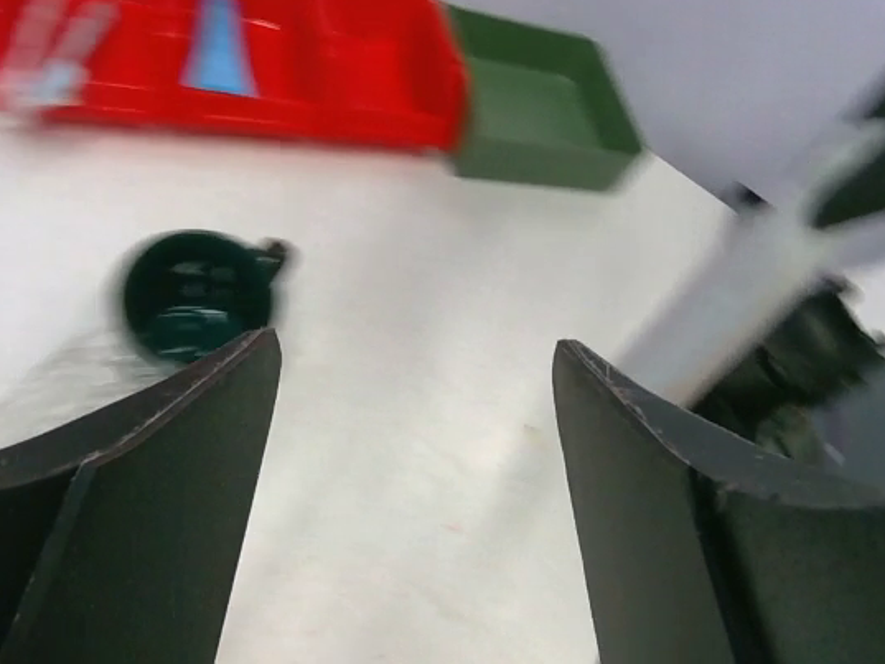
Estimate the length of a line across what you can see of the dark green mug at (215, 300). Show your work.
Actual span ≈ 8.3 cm
Edge pixels: (122, 287), (272, 308)
Apparent span = √((272 − 122)² + (308 − 287)²) = 151 px
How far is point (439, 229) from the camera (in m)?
0.568
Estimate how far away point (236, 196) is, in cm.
50.9
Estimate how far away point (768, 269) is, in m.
0.182
